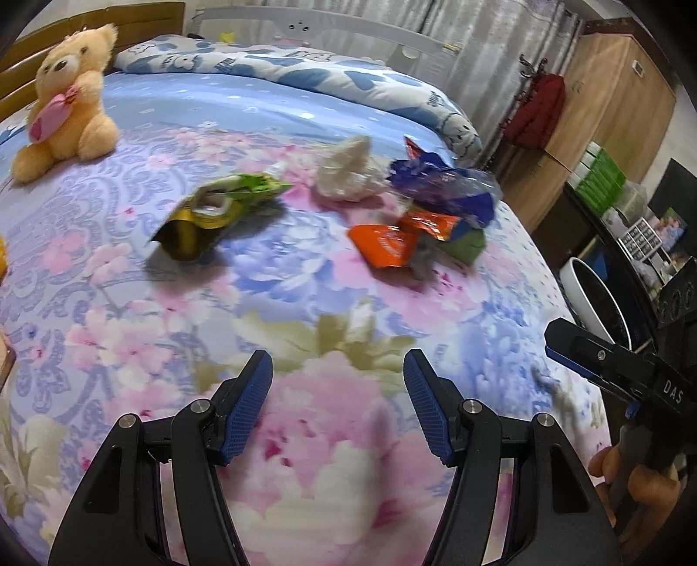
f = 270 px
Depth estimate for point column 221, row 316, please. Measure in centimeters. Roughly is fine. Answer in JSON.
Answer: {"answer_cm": 15}
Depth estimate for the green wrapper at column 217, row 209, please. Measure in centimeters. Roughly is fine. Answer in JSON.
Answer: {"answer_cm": 16}
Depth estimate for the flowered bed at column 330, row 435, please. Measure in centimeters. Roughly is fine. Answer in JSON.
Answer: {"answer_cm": 12}
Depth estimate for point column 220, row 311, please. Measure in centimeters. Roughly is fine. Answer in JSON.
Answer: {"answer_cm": 15}
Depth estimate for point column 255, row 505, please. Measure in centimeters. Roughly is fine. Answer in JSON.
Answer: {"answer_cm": 9}
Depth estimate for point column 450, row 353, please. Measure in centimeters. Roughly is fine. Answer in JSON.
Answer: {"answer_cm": 18}
